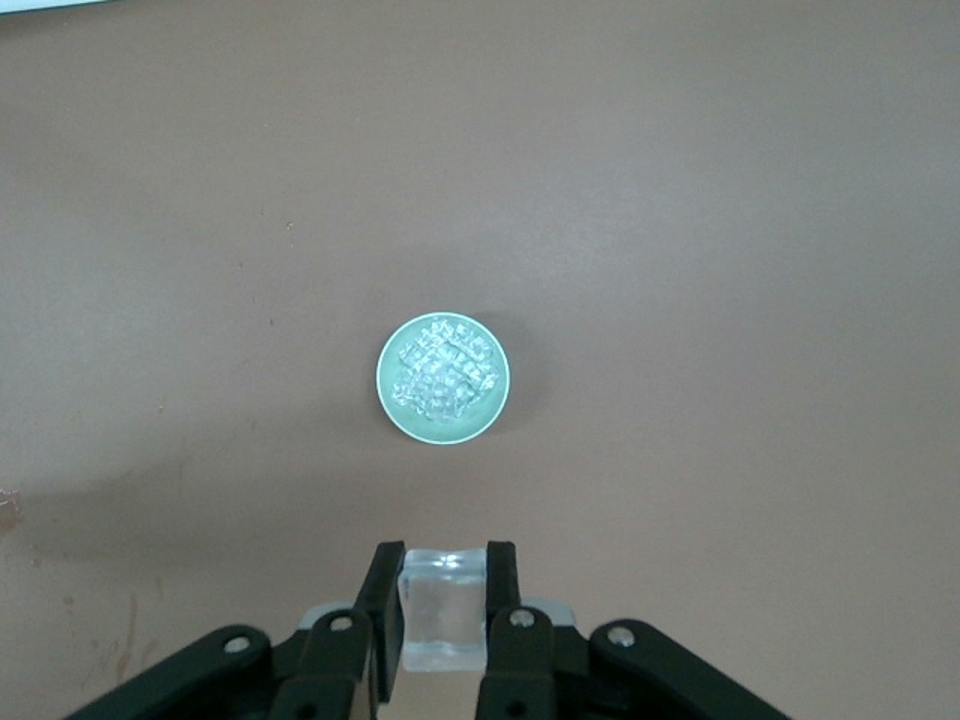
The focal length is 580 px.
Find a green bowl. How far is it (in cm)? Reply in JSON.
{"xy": [482, 413], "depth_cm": 60.2}
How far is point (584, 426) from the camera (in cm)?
63.8
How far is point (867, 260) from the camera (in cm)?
61.6
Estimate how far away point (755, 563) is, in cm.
64.9
